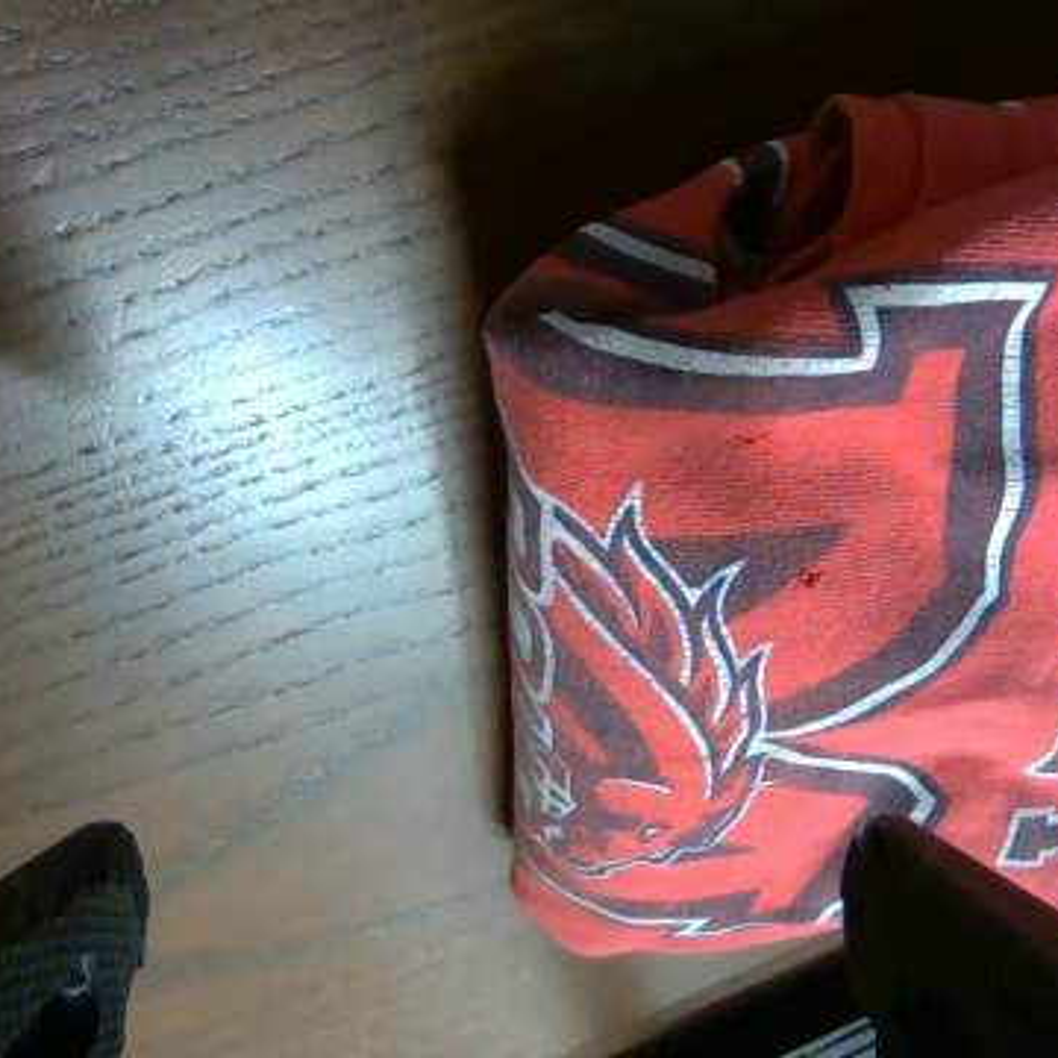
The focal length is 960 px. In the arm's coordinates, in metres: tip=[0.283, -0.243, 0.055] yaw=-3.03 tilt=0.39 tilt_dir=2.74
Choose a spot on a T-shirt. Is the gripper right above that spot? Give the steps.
T-shirt: pixel (965, 392)
Going straight down, the gripper lands at: (347, 506)
Gap right in the picture ≈ 0.066 m
Gap up in the picture ≈ 0.031 m
Picture right, in the arm's axes = (cos(yaw), sin(yaw)) = (cos(-3.03), sin(-3.03)) = (-0.994, -0.111)
Picture up, in the arm's axes = (-sin(yaw), cos(yaw)) = (0.111, -0.994)
Move = gap right × picture right + gap up × picture up = 0.066 × (-0.994, -0.111) + 0.031 × (0.111, -0.994) = (-0.062, -0.038) m
Target = tip + move = (0.283, -0.243) + (-0.062, -0.038) = (0.221, -0.281) m
Length of the move = √((-0.062)² + (-0.038)²) = 0.073 m
Lined up (within 0.02 m)? 0.073 ≥ 0.02, so no
